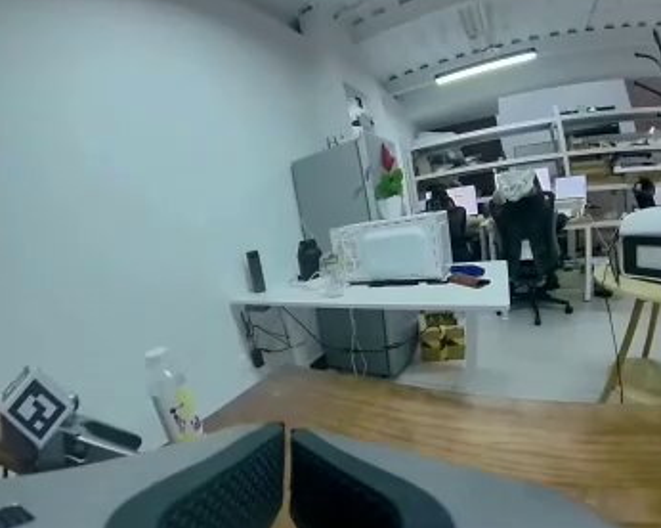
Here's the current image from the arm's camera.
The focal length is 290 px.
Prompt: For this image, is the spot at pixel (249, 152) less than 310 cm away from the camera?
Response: yes

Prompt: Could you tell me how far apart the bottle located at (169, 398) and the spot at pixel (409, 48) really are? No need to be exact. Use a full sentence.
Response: Going straight from the bottle located at (169, 398) to the spot at pixel (409, 48) covers 400 cm.

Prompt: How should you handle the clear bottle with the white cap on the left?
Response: Grip it gently around the middle and keep it upright so it doesn't get crushed or tip over.

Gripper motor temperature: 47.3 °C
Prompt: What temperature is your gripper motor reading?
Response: 47.3 °C

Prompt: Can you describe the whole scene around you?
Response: I'm at a wooden surface in a bright room with pale walls, and my dark gripper fingers are at the bottom of the view. Ahead is a white table holding a white appliance, a potted plant with a red top and some smaller items, with a grey cabinet behind it. Further back are office chairs, desks with screens and tall shelves.

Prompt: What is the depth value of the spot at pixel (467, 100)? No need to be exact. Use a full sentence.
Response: The photo places the spot at pixel (467, 100) at a depth of 384 cm.

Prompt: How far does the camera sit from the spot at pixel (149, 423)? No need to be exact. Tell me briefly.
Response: The depth of the spot at pixel (149, 423) is 98 cm.

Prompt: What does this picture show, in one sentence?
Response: It shows a gripper's view over a wooden surface towards a white table with a white appliance on it, with an office area in the background.

